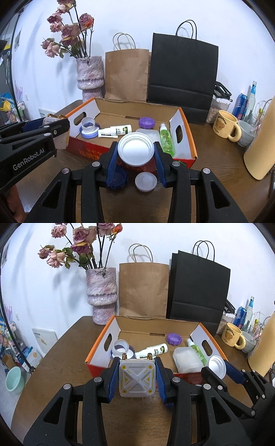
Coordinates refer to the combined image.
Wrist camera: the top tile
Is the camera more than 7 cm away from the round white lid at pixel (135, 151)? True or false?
true
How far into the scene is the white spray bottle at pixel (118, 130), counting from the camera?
about 28.6 cm
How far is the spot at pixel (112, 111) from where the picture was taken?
about 39.9 cm
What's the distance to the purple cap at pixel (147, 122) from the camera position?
about 33.1 cm
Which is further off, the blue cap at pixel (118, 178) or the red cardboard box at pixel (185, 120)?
the red cardboard box
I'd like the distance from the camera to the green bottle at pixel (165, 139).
about 24.8 cm
